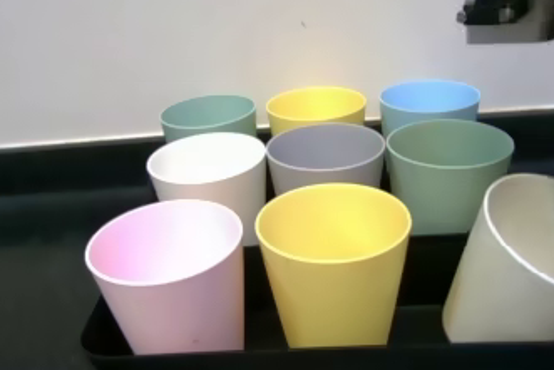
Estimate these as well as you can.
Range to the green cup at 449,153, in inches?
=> 14.0 inches
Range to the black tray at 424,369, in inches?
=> 10.3 inches
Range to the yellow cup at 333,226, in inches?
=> 11.7 inches
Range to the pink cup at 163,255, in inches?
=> 11.2 inches
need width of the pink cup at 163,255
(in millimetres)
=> 66 millimetres
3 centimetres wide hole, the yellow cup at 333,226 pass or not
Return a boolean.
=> false
